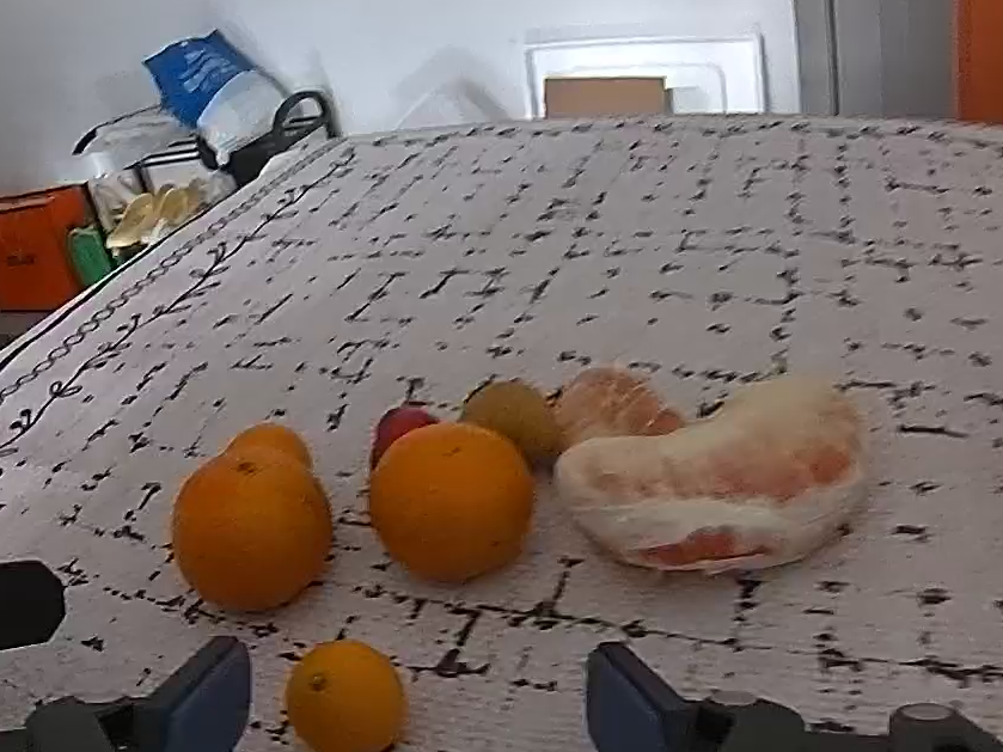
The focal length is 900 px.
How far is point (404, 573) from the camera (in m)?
0.222
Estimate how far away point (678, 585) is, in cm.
19.9
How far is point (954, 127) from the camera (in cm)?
40.1
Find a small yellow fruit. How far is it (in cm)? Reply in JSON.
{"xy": [346, 708], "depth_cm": 17.2}
